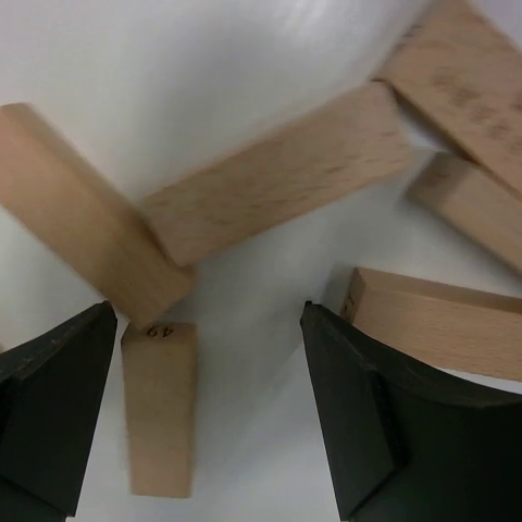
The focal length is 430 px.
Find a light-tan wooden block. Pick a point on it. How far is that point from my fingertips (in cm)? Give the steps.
Where the fingertips would meet: at (206, 314), depth ≈ 14.9 cm
Light-tan wooden block: at (346, 146), depth ≈ 11.5 cm
Forward = object depth - fingertip depth = 11.5 - 14.9 = -3.4 cm
Right of the fingertips ≈ 3.9 cm
Down from the fingertips ≈ -5.0 cm
Straight-line distance = √(forward² + right² + down²) = √((-3.4)² + 3.9² + (-5.0)²) = 7.2 cm
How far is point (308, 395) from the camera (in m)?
0.163
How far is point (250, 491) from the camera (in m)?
0.185
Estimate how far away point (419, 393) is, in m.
0.069
